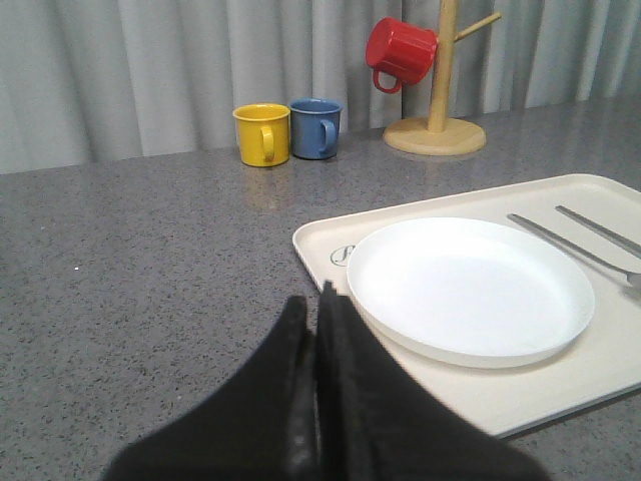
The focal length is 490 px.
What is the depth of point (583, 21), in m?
0.859
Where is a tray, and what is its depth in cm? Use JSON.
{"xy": [504, 401], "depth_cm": 30.1}
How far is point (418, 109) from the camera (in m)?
0.829
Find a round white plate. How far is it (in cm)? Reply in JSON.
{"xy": [471, 293], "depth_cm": 39.4}
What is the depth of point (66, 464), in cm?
26.9
